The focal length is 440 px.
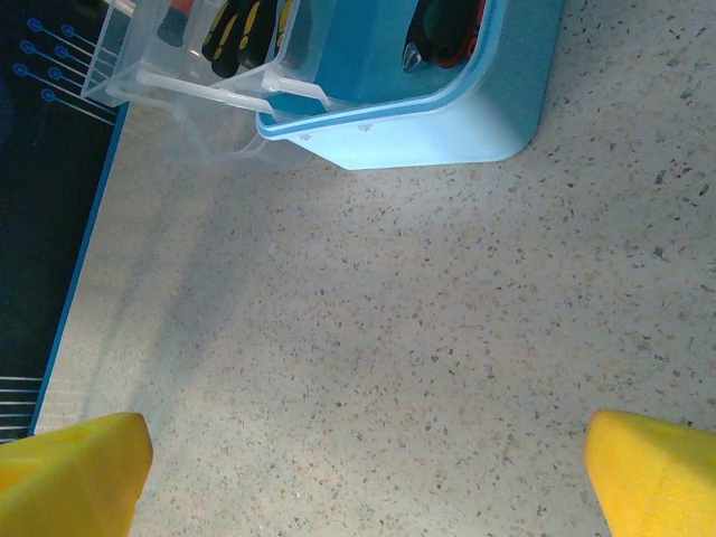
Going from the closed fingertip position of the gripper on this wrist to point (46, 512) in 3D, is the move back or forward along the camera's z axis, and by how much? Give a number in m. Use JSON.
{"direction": "back", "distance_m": 0.028}

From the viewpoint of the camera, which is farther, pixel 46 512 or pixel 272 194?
pixel 272 194

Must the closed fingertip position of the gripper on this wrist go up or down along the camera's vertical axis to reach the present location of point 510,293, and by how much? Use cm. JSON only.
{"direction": "up", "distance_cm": 2.5}

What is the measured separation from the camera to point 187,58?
0.265 metres

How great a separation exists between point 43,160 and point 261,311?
1.869ft

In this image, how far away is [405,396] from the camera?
0.234m

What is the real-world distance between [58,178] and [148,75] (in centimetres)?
56.3

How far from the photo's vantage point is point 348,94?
0.304 m

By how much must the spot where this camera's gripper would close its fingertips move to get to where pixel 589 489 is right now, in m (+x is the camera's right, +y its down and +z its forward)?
(0.089, 0.050, 0.077)

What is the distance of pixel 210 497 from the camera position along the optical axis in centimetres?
32.1

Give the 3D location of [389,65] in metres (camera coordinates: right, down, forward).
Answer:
(0.021, -0.142, 0.298)

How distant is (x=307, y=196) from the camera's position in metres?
0.330

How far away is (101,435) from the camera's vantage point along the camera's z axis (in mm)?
79

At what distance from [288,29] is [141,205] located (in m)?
0.414

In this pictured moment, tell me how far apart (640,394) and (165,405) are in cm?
37.1

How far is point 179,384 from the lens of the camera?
0.387m

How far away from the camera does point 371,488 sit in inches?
9.21

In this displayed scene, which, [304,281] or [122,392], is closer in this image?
[304,281]

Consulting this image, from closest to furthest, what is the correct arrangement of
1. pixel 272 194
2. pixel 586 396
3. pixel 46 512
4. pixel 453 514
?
pixel 46 512 → pixel 586 396 → pixel 453 514 → pixel 272 194

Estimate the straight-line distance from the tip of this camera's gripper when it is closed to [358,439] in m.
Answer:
0.165

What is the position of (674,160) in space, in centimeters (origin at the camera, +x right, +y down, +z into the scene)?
(12.8, -4.6, 17.7)

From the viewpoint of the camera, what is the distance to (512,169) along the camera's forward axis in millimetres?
223

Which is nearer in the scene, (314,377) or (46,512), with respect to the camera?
(46,512)

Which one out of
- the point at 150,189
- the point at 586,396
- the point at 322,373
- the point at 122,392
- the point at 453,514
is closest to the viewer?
the point at 586,396

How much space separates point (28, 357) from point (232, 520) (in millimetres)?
563

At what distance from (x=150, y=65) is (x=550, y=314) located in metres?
0.252

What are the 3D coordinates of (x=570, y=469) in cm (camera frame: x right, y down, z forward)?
(8.5, 8.0, 17.6)
